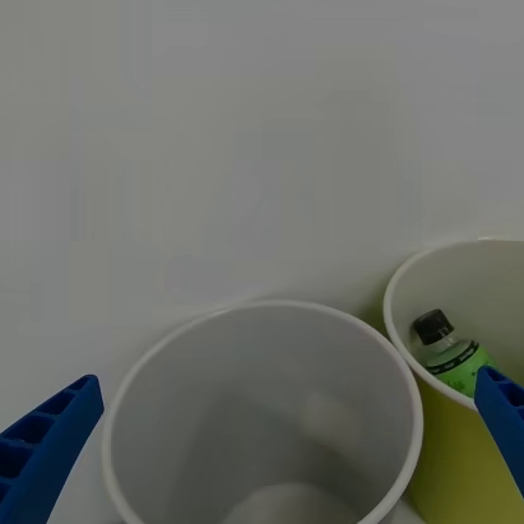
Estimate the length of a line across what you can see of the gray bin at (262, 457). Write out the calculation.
Actual span: about 19.1 cm
Edges: (106, 422), (392, 513)
Span in the image = sqrt((392 - 106)^2 + (513 - 422)^2) = 300 px
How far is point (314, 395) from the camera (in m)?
0.449
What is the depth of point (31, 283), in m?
0.347
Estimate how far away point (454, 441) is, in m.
0.358
